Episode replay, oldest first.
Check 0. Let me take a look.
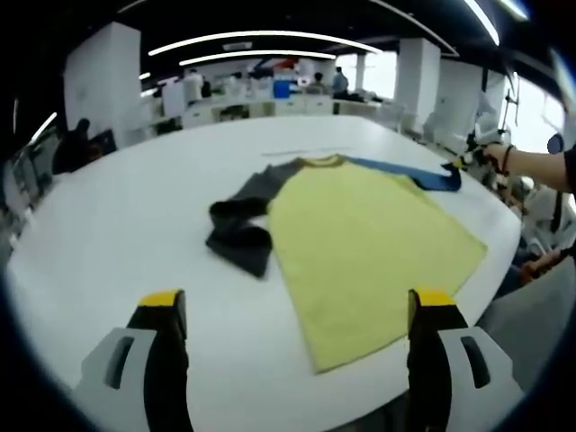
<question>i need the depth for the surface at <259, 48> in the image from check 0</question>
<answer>Looks like 441.5 cm.</answer>
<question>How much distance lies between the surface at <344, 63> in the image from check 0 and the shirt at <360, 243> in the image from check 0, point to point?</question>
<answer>About 701.5 cm, straight-line.</answer>
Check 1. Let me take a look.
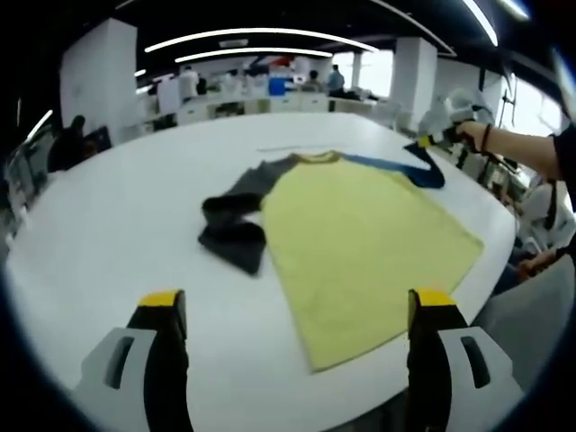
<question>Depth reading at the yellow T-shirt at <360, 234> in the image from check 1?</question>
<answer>It's about 26.7 cm away.</answer>
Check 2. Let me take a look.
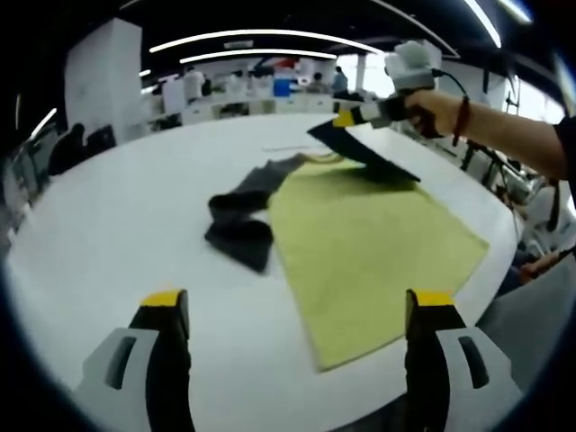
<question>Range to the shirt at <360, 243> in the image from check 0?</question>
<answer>Roughly 26.0 cm.</answer>
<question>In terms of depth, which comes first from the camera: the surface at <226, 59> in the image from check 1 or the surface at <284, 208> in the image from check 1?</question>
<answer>That's the surface at <284, 208> in the image from check 1.</answer>
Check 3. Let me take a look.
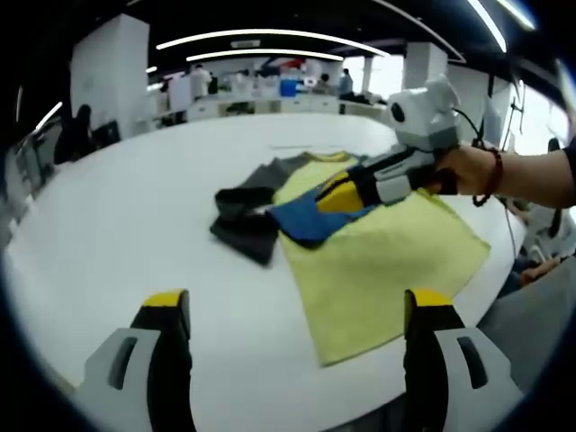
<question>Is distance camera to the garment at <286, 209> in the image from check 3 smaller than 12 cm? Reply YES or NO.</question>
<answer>NO</answer>
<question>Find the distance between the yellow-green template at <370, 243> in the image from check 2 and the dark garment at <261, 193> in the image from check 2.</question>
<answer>That's roughly 18.0 cm.</answer>
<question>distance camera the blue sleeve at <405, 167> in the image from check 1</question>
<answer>About 48.2 cm.</answer>
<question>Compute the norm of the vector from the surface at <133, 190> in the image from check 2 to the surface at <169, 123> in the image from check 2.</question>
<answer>Roughly 268.4 cm.</answer>
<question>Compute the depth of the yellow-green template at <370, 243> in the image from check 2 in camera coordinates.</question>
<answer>25.0 cm.</answer>
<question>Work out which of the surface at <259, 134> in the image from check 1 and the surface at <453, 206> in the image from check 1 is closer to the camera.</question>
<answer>Should be the surface at <453, 206> in the image from check 1.</answer>
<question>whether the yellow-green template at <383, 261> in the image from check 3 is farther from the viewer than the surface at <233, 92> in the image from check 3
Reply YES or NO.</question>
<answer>NO</answer>
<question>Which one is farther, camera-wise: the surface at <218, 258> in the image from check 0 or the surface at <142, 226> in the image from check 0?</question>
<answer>The surface at <142, 226> in the image from check 0 is further away.</answer>
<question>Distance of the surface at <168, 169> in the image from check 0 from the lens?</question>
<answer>It's about 47.4 cm away.</answer>
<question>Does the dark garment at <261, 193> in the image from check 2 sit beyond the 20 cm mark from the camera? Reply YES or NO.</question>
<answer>YES</answer>
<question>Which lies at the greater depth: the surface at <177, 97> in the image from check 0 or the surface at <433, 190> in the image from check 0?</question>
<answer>My answer is the surface at <177, 97> in the image from check 0.</answer>
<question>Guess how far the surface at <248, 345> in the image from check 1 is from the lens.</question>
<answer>Estimated at 14.6 cm.</answer>
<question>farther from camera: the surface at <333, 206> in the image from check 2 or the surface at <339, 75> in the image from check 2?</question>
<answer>The surface at <339, 75> in the image from check 2 is deeper.</answer>
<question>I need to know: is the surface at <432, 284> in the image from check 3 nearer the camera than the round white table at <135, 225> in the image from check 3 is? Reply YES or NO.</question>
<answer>YES</answer>
